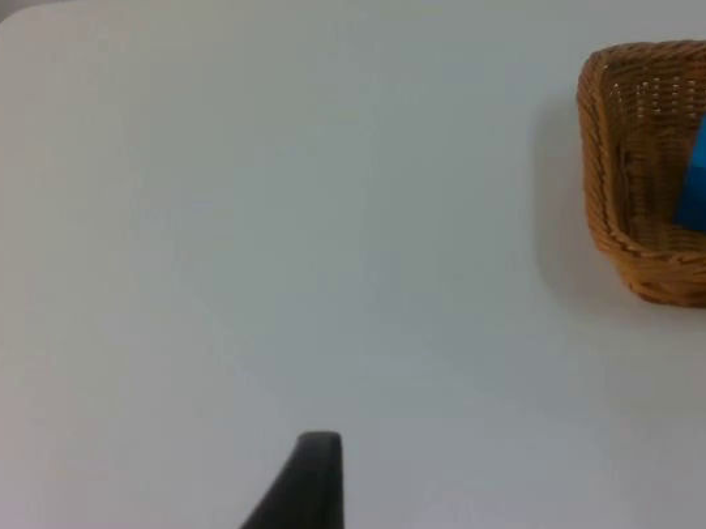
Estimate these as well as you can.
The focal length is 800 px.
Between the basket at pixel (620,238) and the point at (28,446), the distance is 344 mm.
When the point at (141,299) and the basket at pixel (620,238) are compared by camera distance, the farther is the point at (141,299).
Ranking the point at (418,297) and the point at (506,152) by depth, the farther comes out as the point at (506,152).
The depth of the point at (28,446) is 451 mm.
